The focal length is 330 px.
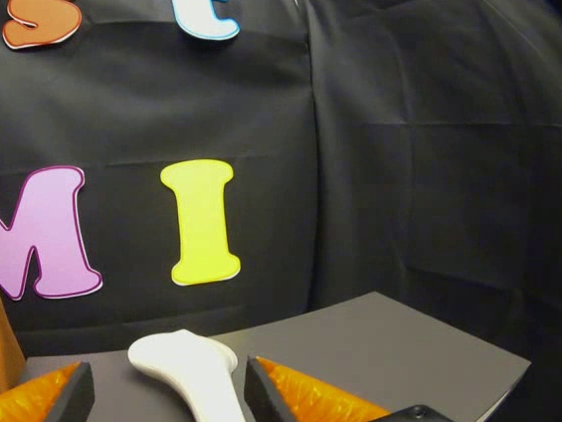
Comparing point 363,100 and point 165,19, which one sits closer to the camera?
point 165,19

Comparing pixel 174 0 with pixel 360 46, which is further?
pixel 360 46

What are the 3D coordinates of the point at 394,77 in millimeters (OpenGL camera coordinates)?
(337, 400, -776)

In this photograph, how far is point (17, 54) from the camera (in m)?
0.46

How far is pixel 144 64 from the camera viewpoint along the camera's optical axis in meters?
0.63

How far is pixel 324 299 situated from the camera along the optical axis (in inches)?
36.90

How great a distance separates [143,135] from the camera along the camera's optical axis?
649 millimetres

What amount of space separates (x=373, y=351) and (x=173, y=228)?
0.53 m

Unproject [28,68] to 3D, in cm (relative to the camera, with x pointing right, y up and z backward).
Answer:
(-50.2, 38.0, -48.2)

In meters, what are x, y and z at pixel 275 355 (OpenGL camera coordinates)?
(0.004, -0.177, -0.325)

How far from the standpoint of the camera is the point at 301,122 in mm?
868

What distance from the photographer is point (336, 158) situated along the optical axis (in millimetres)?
888

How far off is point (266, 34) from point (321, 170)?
461 mm

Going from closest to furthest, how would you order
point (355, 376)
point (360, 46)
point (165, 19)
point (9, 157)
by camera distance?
point (355, 376), point (9, 157), point (165, 19), point (360, 46)

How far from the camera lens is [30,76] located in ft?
1.60

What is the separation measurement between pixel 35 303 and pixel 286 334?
558 mm

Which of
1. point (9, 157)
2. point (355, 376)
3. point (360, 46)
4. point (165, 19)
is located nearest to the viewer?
point (355, 376)

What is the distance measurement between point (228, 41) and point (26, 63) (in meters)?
0.50

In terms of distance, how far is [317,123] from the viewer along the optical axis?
0.89 meters

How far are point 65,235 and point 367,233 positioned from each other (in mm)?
751

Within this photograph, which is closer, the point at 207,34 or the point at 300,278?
the point at 207,34

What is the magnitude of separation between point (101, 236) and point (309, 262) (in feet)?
1.87

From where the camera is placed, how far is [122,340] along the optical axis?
647mm
